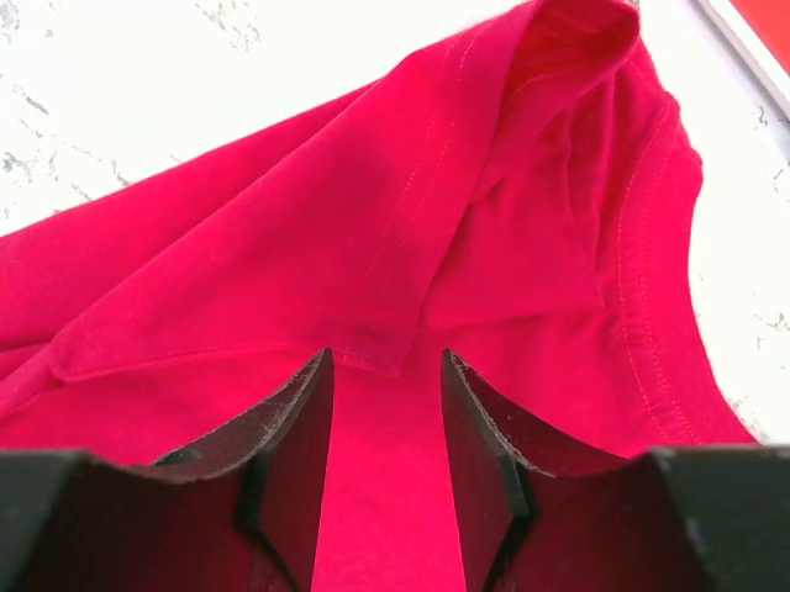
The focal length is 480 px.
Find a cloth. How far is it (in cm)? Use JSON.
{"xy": [486, 204], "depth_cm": 17.3}
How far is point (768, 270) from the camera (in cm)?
18.5
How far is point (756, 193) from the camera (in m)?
0.18
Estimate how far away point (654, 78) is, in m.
0.17
